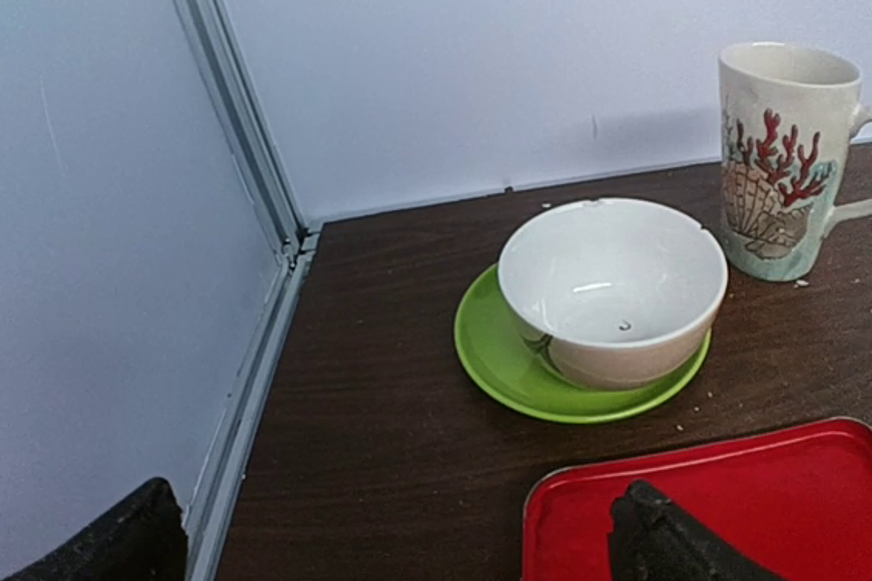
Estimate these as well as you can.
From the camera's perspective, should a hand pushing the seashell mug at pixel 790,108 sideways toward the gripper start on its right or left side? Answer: right
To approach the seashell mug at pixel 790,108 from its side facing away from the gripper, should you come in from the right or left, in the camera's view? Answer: right
